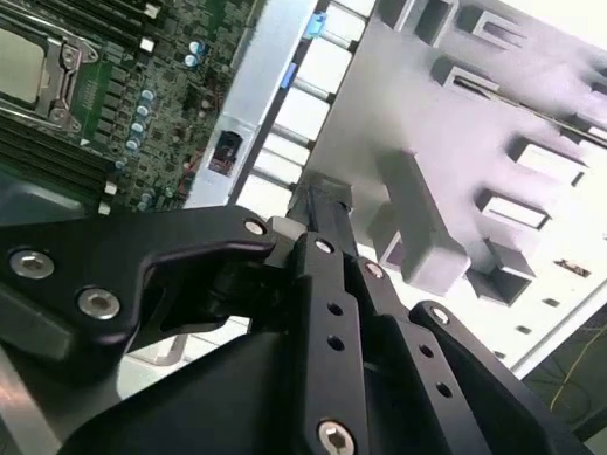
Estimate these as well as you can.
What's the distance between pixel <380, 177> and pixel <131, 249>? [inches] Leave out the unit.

12.0

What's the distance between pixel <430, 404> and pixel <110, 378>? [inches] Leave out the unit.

2.1

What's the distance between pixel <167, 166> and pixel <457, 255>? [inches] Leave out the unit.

8.8

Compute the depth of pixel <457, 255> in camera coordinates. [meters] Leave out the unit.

0.250

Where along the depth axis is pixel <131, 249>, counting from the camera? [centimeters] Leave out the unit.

8.8

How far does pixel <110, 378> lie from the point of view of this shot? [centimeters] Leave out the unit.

7.5

